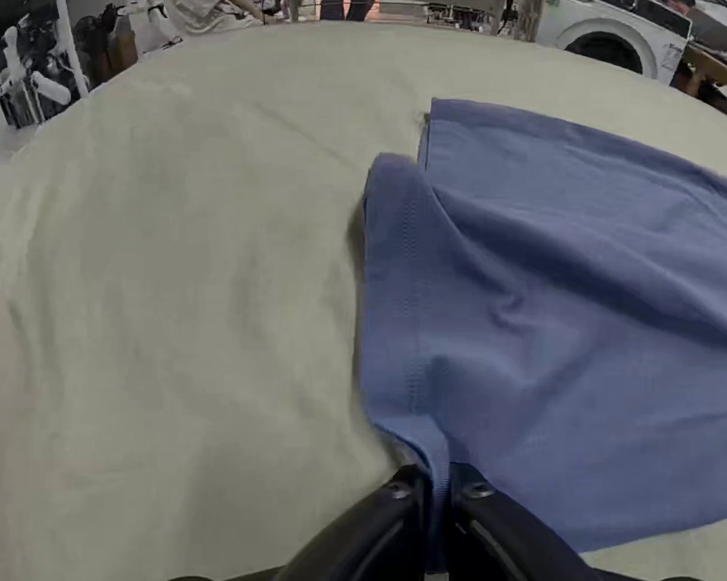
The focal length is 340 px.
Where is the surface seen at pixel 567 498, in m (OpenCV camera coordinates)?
(0.080, 0.086, 0.104)

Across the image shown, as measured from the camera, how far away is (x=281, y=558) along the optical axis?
0.105 m

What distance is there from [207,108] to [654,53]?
4.745 ft

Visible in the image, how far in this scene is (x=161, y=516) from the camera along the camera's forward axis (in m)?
0.113

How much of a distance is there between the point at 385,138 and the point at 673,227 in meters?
0.210

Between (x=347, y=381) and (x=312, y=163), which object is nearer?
(x=347, y=381)

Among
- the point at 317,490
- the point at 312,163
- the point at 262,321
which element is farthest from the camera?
the point at 312,163

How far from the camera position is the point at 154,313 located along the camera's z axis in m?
0.160

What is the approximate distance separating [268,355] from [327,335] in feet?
0.093

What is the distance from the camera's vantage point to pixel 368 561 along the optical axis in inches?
2.37

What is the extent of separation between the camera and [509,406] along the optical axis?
0.118 meters

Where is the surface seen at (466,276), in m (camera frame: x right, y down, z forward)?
(0.046, -0.007, 0.148)

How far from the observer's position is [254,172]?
21.1 centimetres

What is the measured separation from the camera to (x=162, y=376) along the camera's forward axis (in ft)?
0.472

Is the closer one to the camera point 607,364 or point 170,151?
point 607,364

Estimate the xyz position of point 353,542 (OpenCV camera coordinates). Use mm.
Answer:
(-5, 57, 64)

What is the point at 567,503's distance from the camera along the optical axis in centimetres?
10.3

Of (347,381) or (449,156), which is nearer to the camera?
(347,381)

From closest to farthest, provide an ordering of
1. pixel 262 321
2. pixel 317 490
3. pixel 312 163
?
pixel 317 490
pixel 262 321
pixel 312 163

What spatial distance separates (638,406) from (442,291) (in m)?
0.108

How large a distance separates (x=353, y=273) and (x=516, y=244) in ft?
0.262

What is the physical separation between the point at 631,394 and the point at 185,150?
331 millimetres

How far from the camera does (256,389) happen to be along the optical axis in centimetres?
13.9
